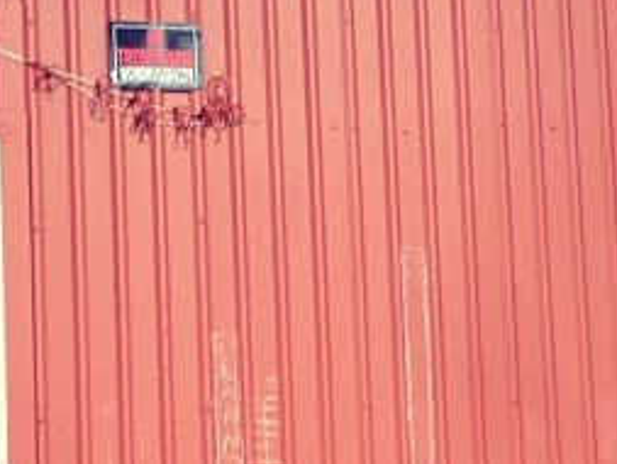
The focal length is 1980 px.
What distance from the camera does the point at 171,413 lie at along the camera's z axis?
8.16 meters

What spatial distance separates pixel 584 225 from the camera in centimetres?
891

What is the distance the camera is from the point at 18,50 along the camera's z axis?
812cm

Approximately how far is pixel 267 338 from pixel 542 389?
51.4 inches

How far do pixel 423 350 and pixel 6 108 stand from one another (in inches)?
81.8

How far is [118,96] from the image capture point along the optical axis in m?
8.18

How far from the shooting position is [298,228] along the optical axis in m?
8.49

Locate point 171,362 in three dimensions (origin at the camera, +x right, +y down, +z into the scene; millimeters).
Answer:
(-565, 540, 8197)

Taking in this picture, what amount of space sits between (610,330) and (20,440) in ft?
8.97

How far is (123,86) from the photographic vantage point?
324 inches

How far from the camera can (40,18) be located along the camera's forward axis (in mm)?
8175

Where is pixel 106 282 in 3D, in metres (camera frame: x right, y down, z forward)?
(-0.83, 0.21, 8.15)

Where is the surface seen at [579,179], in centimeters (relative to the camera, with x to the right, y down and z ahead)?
(122, -24, 892)

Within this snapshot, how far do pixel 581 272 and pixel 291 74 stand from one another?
1.60 meters

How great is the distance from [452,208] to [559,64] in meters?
0.87

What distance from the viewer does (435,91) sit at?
875 centimetres

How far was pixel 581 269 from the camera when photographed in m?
8.90

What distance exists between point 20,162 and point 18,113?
0.21 meters
